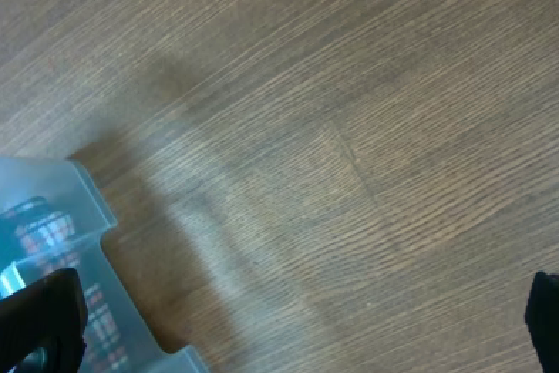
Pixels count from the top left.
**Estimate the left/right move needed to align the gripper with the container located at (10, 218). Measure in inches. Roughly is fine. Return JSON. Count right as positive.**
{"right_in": -8}

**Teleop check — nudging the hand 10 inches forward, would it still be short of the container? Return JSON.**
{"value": false}

